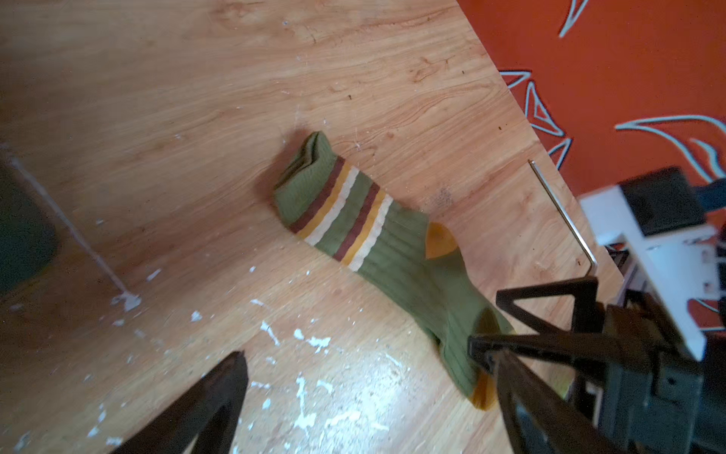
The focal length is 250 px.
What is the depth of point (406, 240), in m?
0.263
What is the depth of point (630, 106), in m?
0.383
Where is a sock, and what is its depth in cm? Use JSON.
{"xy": [392, 252], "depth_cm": 25.7}
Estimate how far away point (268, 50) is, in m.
0.273
